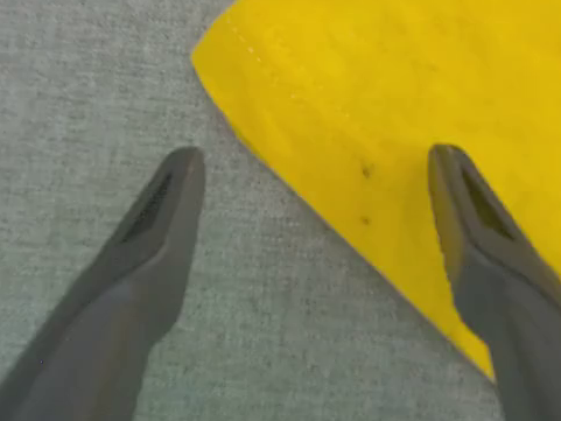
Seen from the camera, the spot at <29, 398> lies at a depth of 0.066 m.
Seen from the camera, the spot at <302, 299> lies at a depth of 0.114 m.
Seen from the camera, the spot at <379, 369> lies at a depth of 0.114 m.
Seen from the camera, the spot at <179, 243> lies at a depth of 0.090 m.
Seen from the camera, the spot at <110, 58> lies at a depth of 0.115 m.
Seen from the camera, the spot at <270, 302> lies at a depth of 0.114 m.
